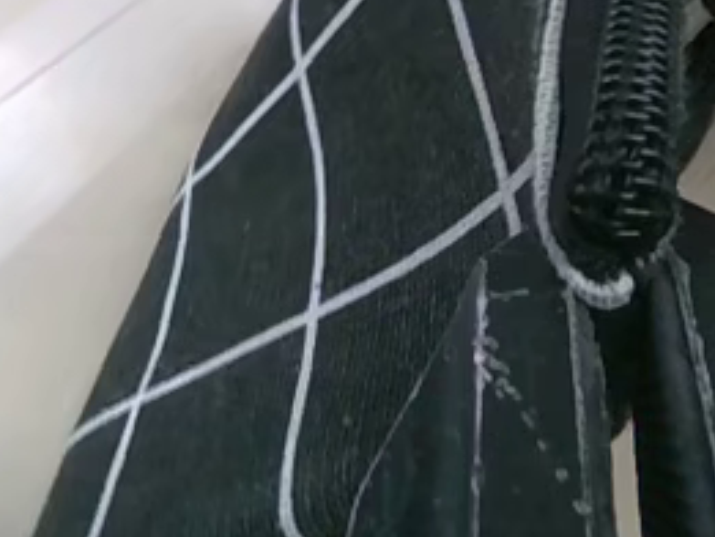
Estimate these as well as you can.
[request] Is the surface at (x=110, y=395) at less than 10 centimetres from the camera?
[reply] Nope.
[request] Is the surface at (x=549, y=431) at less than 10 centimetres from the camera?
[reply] Yep.
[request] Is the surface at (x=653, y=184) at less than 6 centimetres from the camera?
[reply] Nope.
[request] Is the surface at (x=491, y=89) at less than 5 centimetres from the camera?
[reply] Nope.
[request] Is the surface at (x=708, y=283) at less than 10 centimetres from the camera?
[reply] Yep.
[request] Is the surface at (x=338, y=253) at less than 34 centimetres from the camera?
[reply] Yep.
